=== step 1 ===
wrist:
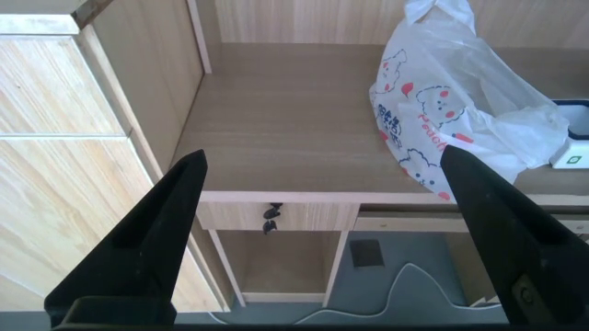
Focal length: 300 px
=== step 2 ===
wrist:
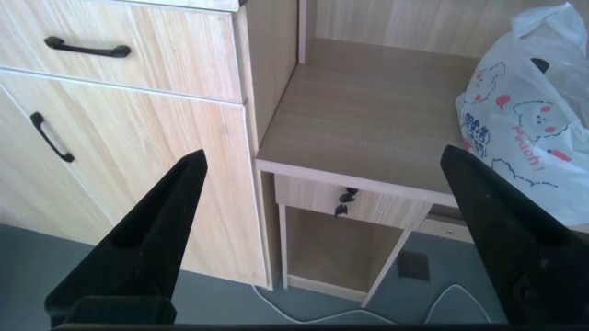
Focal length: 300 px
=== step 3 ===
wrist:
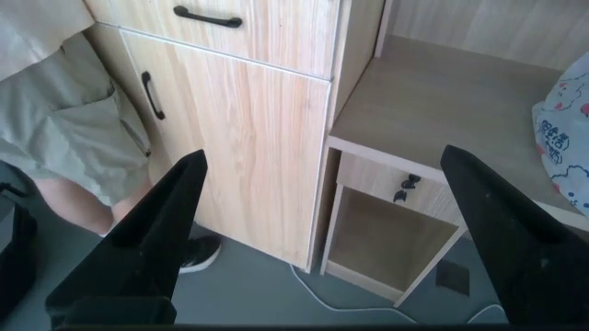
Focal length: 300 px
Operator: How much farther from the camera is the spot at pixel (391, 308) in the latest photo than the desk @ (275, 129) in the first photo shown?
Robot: 48.2 cm
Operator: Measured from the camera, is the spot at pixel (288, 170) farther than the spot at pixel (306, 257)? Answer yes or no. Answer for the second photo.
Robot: No
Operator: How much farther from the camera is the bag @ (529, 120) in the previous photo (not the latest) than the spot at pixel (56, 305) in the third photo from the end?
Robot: 34.7 cm
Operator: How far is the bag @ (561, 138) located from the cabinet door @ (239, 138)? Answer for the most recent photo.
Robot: About 58.7 cm
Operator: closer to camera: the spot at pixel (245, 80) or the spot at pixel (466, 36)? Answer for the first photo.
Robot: The spot at pixel (466, 36)
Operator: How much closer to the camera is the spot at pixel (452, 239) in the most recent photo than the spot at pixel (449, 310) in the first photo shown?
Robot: 34.8 cm
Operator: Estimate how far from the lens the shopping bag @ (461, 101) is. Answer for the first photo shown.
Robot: About 38.2 cm
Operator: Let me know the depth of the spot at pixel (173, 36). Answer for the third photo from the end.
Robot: About 48.2 cm
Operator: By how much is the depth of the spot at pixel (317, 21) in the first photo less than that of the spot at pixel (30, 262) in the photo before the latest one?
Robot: 48.5 cm
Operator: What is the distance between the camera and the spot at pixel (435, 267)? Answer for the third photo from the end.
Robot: About 107.8 cm
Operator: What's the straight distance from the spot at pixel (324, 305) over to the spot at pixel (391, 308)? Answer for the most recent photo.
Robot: About 22.7 cm
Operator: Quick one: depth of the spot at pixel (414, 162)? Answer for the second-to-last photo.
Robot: About 51.2 cm
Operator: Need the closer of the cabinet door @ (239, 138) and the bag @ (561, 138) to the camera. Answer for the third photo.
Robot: The bag
